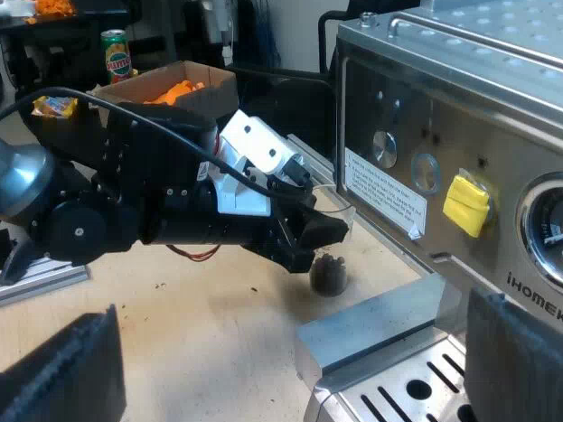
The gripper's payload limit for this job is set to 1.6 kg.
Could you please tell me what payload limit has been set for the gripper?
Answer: The gripper's payload limit is set to 1.6 kg.
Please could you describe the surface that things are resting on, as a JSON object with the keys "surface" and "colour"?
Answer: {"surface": "flat worktop", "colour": "pale tan"}
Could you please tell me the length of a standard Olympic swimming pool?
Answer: A standard Olympic swimming pool is 50 metres long.
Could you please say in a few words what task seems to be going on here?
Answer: Robot arm working beside a coffee machine
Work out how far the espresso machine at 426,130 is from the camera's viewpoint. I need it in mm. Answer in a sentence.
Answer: I'd estimate 247 millimetres.
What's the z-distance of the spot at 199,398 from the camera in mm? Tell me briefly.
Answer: Close to 487 millimetres.
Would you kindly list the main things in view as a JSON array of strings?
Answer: ["black robot arm", "stainless steel machine", "cardboard box", "drink can", "yellow item on the machine's front", "round dark object", "black cable"]
